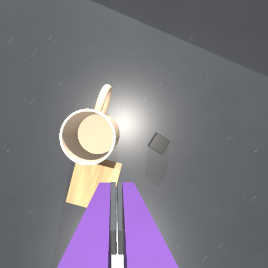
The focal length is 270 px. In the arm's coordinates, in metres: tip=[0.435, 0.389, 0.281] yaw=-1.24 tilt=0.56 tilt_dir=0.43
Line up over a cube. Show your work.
Cube: at (90, 180)
Going straight down, the gripper lands at: (127, 147)
Error right in the image ≈ -0.047 m
Error up in the image ≈ -0.037 m
Image right, in the arm's axes = (cos(yaw), sin(yaw)) = (cos(-1.24), sin(-1.24)) = (0.325, -0.946)
Image up, in the arm's axes = (-sin(yaw), cos(yaw)) = (0.946, 0.325)
Move = error right × image right + error up × image up = -0.047 × (0.325, -0.946) + (-0.037) × (0.946, 0.325) = (-0.050, 0.032) m
Target = tip + move = (0.435, 0.389) + (-0.050, 0.032) = (0.385, 0.421) m
Distance to move = √((-0.050)² + 0.032²) = 0.059 m
Lined up before the move (within 0.02 m)? 0.059 ≥ 0.02, so no
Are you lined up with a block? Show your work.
Block: at (158, 143)
Going straight down, the gripper lands at: (127, 147)
Error right in the image ≈ 0.045 m
Error up in the image ≈ 0.007 m
Image right, in the arm's axes = (cos(yaw), sin(yaw)) = (cos(-1.24), sin(-1.24)) = (0.325, -0.946)
Image up, in the arm's axes = (-sin(yaw), cos(yaw)) = (0.946, 0.325)
Move = error right × image right + error up × image up = 0.045 × (0.325, -0.946) + 0.007 × (0.946, 0.325) = (0.021, -0.040) m
Target = tip + move = (0.435, 0.389) + (0.021, -0.040) = (0.456, 0.349) m
Distance to move = √(0.021² + (-0.040)²) = 0.045 m
Lined up (within 0.02 m)? 0.045 ≥ 0.02, so no
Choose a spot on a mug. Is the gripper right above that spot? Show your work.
Mug: at (90, 132)
Going straight down, the gripper lands at: (127, 147)
Error right in the image ≈ -0.054 m
Error up in the image ≈ 0.023 m
Image right, in the arm's axes = (cos(yaw), sin(yaw)) = (cos(-1.24), sin(-1.24)) = (0.325, -0.946)
Image up, in the arm's axes = (-sin(yaw), cos(yaw)) = (0.946, 0.325)
Move = error right × image right + error up × image up = -0.054 × (0.325, -0.946) + 0.023 × (0.946, 0.325) = (0.004, 0.059) m
Target = tip + move = (0.435, 0.389) + (0.004, 0.059) = (0.439, 0.448) m
Distance to move = √(0.004² + 0.059²) = 0.059 m
Lined up (within 0.02 m)? 0.059 ≥ 0.02, so no
